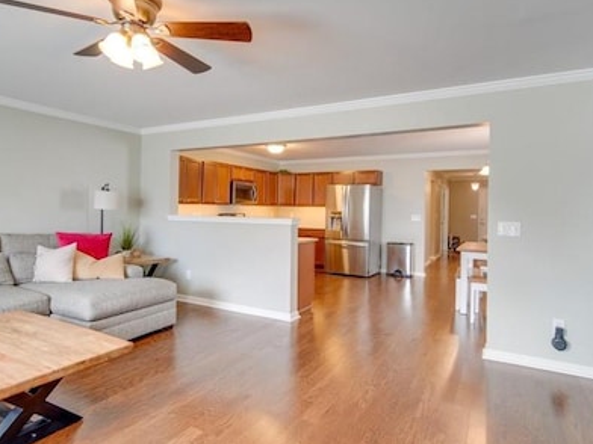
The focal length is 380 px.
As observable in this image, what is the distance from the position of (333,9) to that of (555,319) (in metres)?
2.83

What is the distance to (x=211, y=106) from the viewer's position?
404cm

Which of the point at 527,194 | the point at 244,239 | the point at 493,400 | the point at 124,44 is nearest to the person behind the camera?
the point at 124,44

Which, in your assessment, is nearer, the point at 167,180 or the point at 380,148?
the point at 167,180

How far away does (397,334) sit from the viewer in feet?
12.7

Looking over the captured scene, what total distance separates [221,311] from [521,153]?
11.6ft

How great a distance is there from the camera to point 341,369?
119 inches

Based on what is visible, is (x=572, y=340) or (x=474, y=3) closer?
(x=474, y=3)

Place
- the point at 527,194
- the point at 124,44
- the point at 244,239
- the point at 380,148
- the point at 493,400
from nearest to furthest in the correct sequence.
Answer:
the point at 124,44 → the point at 493,400 → the point at 527,194 → the point at 244,239 → the point at 380,148

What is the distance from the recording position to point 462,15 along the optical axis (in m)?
2.08

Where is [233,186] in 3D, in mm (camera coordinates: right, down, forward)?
(-1127, -649, 6668)

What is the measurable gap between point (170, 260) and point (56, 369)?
10.9 feet

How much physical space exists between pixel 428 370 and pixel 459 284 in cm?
201

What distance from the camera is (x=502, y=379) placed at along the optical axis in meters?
2.89

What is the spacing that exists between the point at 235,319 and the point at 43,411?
7.49 ft

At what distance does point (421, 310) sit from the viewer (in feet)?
15.8

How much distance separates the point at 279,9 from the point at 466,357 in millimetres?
3045

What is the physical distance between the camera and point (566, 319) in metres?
3.00

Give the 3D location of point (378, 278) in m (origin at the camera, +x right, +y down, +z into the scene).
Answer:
(1.50, 1.02, 7.01)

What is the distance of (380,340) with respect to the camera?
3.68 meters

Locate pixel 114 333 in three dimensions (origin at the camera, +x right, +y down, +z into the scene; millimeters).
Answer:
(-1590, 957, 3289)

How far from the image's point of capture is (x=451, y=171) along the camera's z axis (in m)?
7.24

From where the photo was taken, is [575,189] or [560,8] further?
[575,189]
